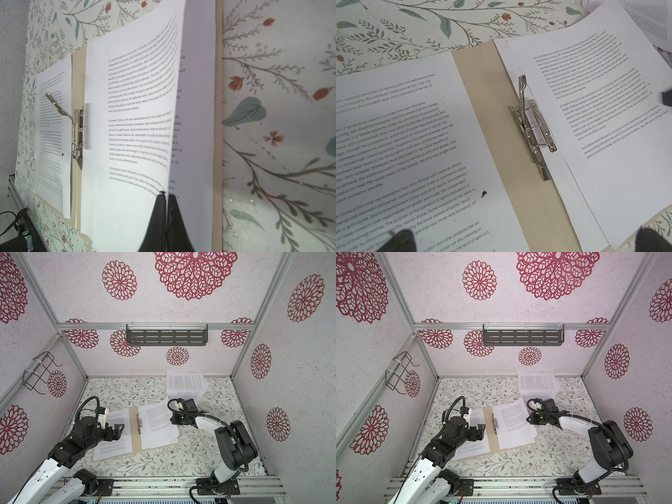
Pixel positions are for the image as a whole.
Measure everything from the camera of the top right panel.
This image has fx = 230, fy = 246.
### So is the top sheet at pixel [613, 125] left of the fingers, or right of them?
The answer is right.

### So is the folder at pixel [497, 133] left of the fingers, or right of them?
The answer is left.

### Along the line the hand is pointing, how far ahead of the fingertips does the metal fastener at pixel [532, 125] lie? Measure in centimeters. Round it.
21 cm in the pointing direction.

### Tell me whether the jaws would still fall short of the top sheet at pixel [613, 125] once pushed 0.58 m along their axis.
no

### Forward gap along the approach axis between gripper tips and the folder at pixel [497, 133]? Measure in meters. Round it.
Something like 0.19 m.

